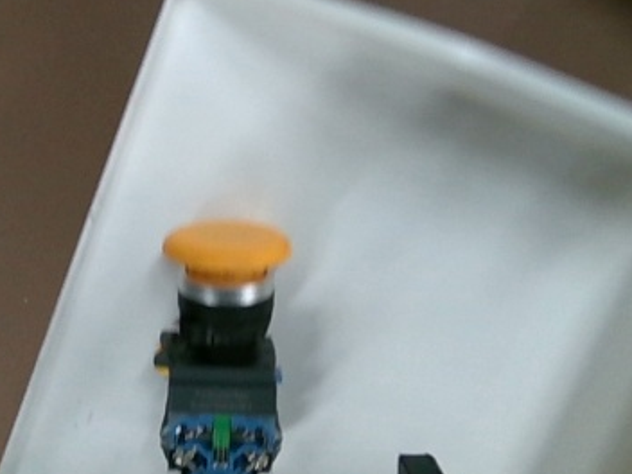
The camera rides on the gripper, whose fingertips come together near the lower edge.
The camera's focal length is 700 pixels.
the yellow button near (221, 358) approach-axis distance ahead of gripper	0.11 m
